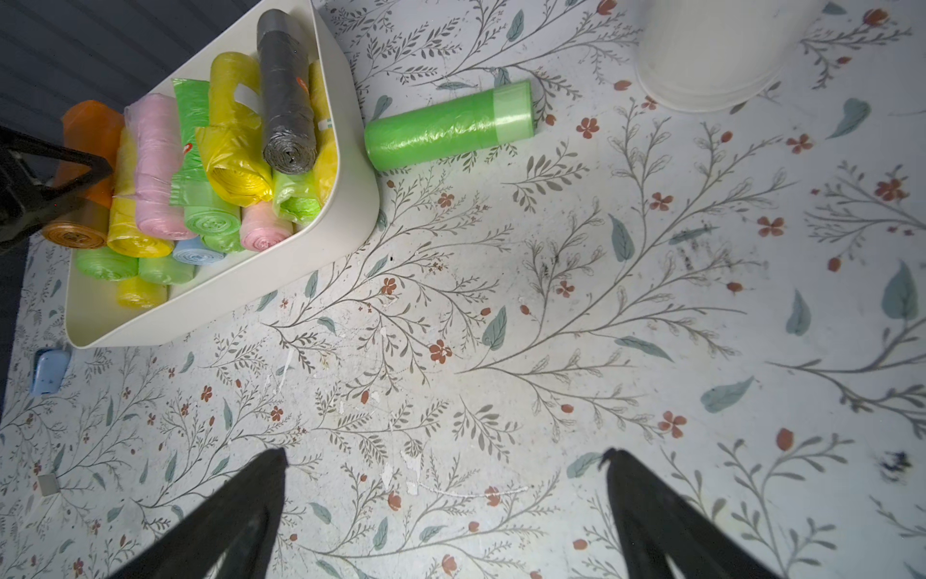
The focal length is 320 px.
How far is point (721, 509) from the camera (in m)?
0.190
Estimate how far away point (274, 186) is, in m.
0.300
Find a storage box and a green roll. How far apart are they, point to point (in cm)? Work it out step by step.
Storage box: at (249, 274), depth: about 27.6 cm
Green roll: at (477, 121), depth: about 25.9 cm
Difference in the image plane: about 22.3 cm
Depth difference = 27.6 - 25.9 = 1.7 cm
Distance = sqrt(difference in the image plane^2 + depth difference^2) = sqrt(22.3^2 + 1.7^2) = 22.4 cm
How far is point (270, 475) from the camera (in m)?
0.088
